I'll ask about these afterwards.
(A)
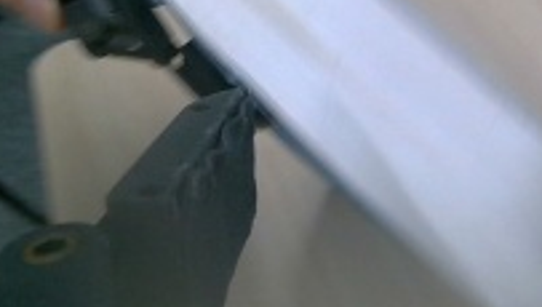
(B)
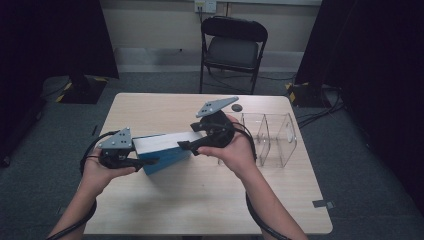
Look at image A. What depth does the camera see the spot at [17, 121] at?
roughly 1469 millimeters
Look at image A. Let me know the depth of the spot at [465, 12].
roughly 431 millimeters
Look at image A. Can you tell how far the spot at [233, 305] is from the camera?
roughly 355 millimeters
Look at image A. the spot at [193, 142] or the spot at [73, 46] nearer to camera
the spot at [193, 142]
